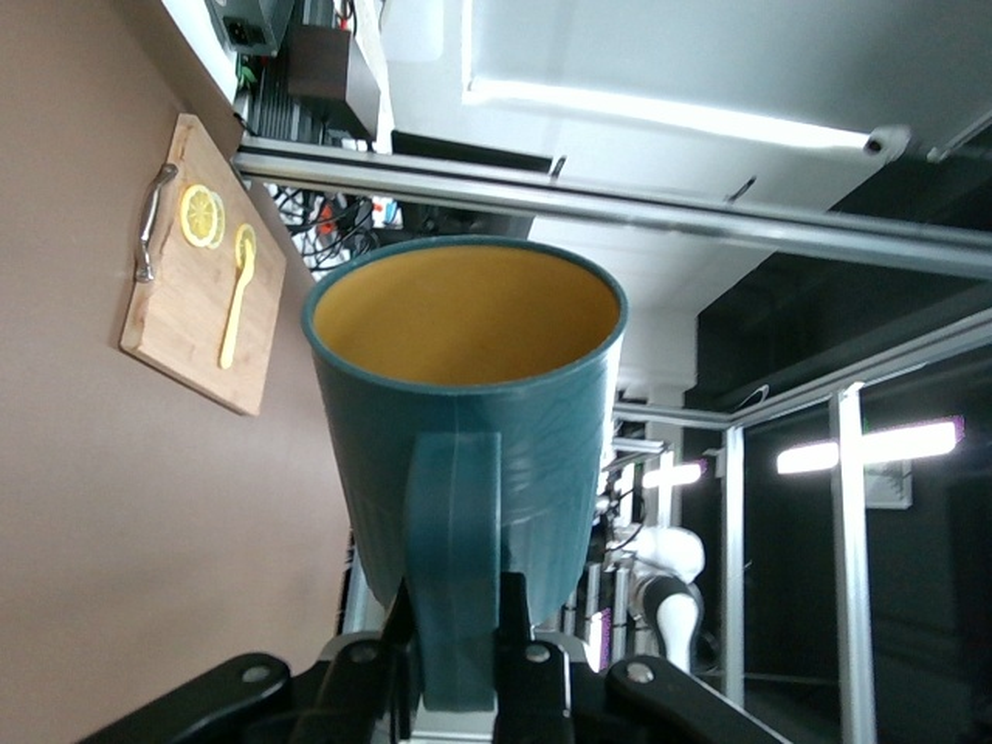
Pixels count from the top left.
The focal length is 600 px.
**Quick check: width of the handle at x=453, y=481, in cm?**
Roughly 1.7 cm.

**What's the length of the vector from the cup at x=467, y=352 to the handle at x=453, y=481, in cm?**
Roughly 8.3 cm.

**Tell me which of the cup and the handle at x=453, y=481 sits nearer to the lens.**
The handle.

